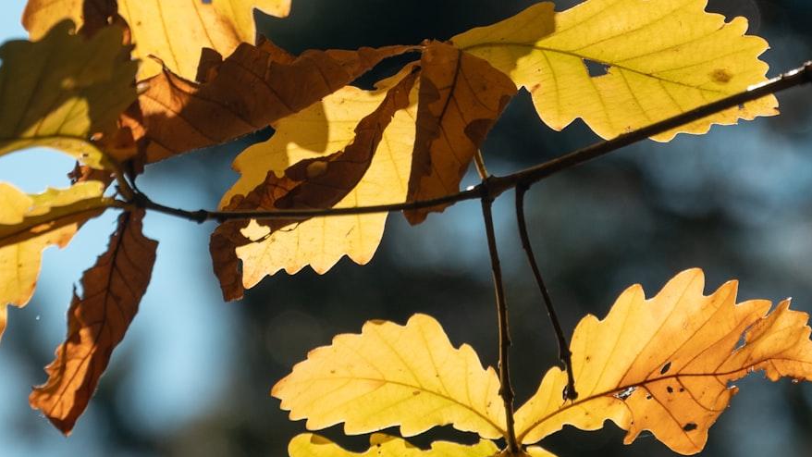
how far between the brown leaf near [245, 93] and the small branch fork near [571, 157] roughly 9.5 cm
